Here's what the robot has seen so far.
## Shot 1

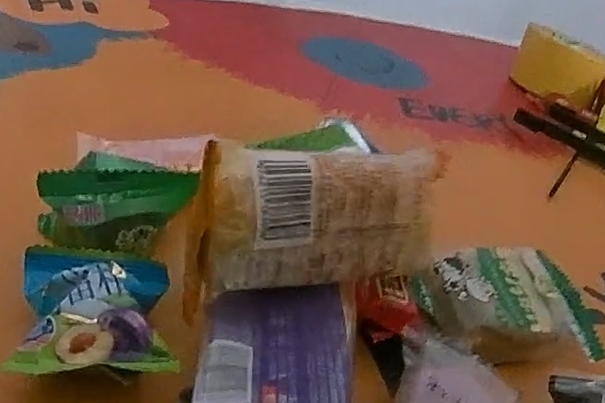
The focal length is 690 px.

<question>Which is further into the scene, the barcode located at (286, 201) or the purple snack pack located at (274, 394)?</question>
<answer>The barcode.</answer>
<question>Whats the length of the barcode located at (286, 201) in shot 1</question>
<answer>1.0 inches.</answer>
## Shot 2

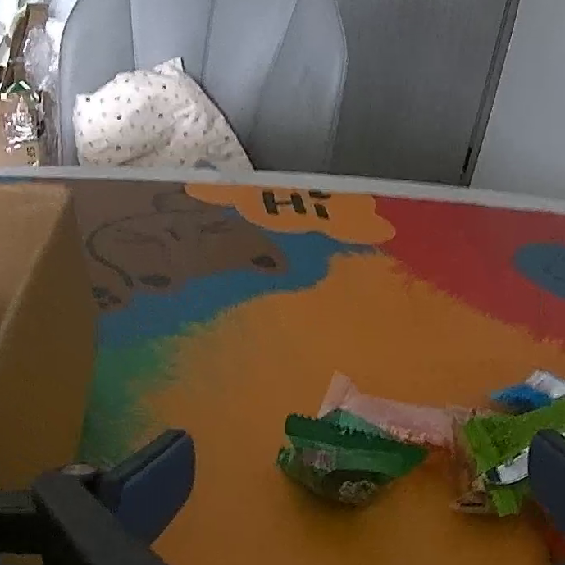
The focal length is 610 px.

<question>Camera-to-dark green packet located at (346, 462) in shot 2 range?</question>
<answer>8.6 inches.</answer>
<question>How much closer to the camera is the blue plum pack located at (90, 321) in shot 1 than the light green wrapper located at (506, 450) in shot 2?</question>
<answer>2.4 inches.</answer>
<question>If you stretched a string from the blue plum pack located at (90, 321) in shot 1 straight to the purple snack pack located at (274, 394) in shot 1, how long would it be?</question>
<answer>2.4 inches.</answer>
